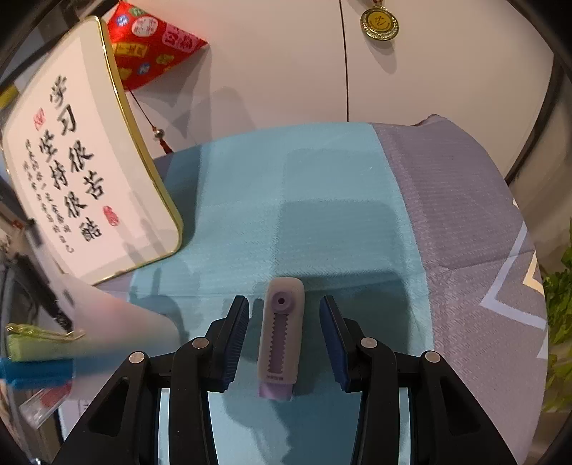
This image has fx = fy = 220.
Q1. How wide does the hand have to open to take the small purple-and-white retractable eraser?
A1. I'd say 0.024 m.

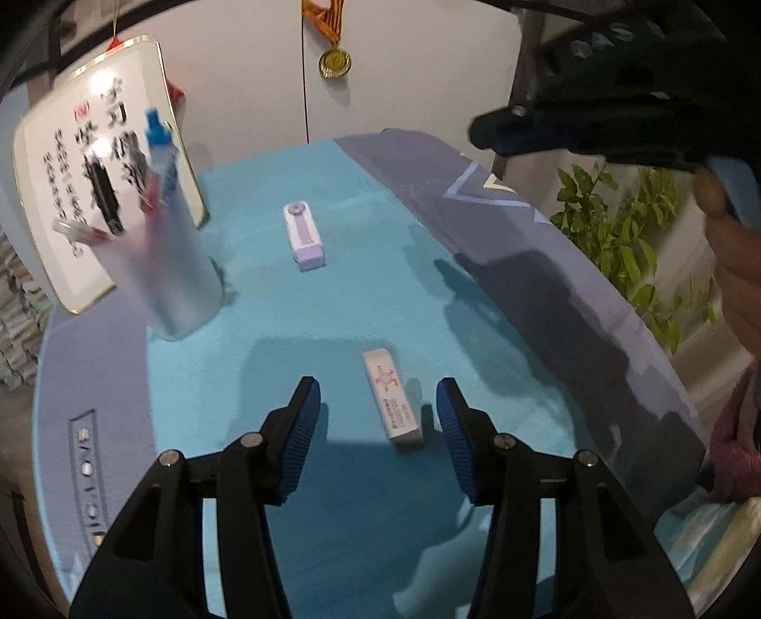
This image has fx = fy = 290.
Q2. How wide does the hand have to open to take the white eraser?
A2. I'd say 0.016 m.

